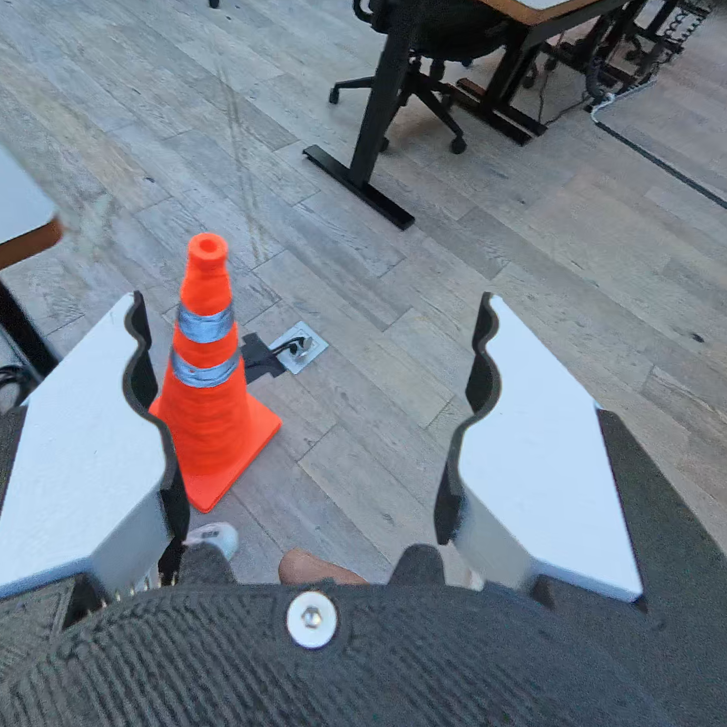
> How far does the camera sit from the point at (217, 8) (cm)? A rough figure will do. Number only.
218
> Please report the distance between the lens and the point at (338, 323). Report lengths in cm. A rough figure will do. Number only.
136
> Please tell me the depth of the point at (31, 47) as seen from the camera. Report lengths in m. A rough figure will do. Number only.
1.63
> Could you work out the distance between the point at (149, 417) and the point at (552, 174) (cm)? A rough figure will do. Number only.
243
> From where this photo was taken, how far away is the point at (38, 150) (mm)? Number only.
1373
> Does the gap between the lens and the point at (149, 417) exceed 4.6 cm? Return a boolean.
true
